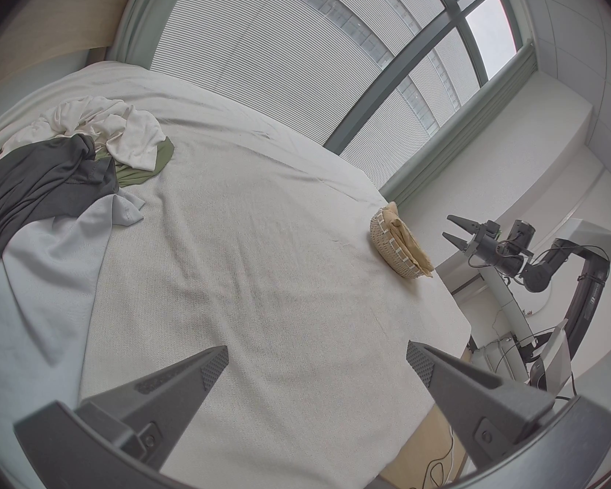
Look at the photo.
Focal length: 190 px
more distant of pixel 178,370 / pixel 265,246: pixel 265,246
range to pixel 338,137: 134.3 centimeters
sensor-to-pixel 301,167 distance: 66.7 centimeters
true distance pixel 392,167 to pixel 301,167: 137.3 centimeters
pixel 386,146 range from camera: 145.4 centimeters
